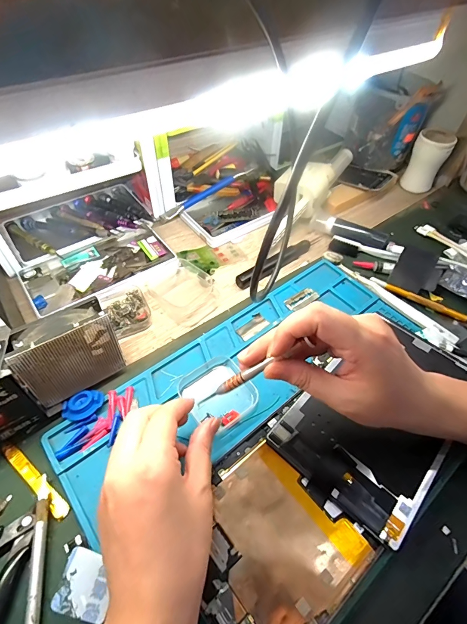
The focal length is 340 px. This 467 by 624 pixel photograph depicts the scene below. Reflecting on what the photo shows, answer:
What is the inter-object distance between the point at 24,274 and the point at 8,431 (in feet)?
0.687

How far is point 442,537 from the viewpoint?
0.261m

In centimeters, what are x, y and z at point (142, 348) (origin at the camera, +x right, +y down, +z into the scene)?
(-9.9, 4.0, 36.9)

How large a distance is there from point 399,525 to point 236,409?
0.510ft

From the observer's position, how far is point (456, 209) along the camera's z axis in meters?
0.524

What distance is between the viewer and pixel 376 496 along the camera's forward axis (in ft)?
0.877

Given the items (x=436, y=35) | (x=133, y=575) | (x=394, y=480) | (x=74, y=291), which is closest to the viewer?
(x=133, y=575)

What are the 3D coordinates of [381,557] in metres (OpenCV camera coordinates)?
(0.108, 0.178, 0.245)

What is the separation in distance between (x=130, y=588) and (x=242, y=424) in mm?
149

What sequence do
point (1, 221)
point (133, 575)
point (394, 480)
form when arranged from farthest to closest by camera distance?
1. point (1, 221)
2. point (394, 480)
3. point (133, 575)

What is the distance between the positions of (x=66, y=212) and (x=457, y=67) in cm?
60.5

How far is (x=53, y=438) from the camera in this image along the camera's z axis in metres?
0.297

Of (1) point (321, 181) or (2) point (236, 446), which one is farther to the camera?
(1) point (321, 181)

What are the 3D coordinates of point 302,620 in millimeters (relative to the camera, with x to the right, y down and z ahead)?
(46, 206, 223)

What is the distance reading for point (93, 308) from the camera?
0.966 feet

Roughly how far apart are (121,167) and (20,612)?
436mm

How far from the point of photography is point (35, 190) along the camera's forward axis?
1.284ft

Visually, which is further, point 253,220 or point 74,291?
point 253,220

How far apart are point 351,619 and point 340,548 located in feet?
0.135

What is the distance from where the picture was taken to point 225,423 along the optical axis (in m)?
0.308

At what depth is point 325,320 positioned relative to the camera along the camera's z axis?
0.215 metres

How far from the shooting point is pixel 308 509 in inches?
10.41

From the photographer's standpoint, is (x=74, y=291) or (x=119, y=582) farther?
(x=74, y=291)
